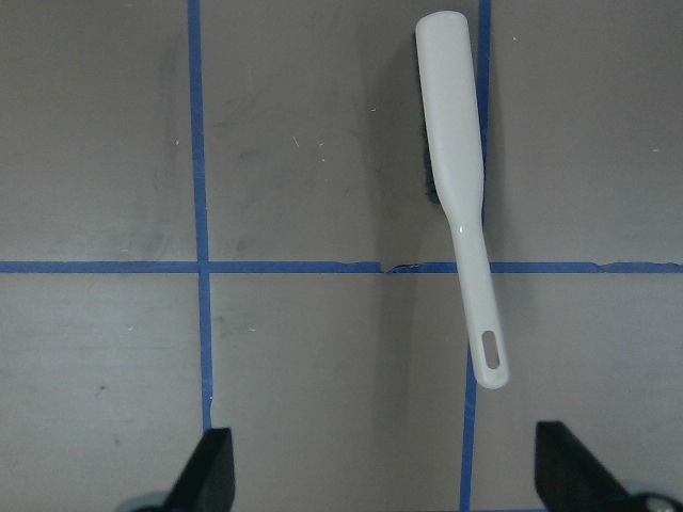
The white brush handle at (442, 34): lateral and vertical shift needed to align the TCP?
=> 5.9 centimeters right, 20.0 centimeters up.
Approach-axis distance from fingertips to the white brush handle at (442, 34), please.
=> 21.5 centimeters.
